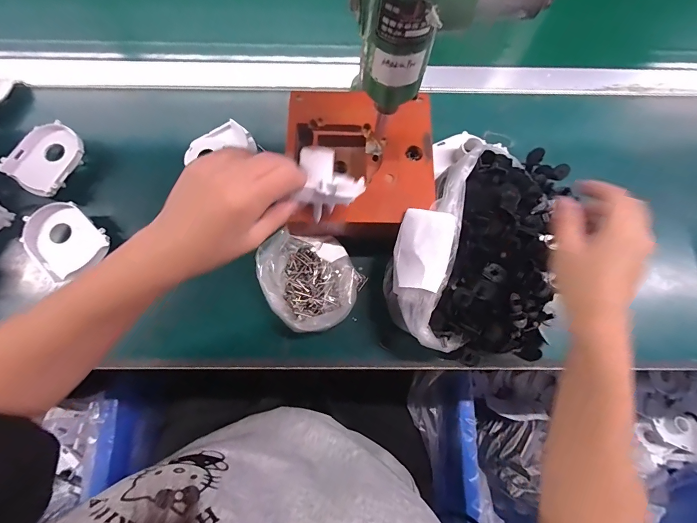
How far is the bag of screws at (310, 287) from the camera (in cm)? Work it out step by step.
Edge pixels: (275, 232), (342, 321)
Actual size ≈ 12.1 cm
Size in pixels = sqrt((342 - 275)^2 + (321 - 232)^2) = 111 px
Focal length ≈ 350 px
Distance from the camera = focal length * actual size / size in pixels = 350 * 12.1 / 111 = 38.2 cm
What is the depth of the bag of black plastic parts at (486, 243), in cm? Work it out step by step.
Edge pixels: (479, 152), (479, 360)
Actual size ≈ 21.8 cm
Size in pixels = 360 - 152 = 208 px
Distance from the camera = focal length * actual size / size in pixels = 350 * 21.8 / 208 = 36.7 cm
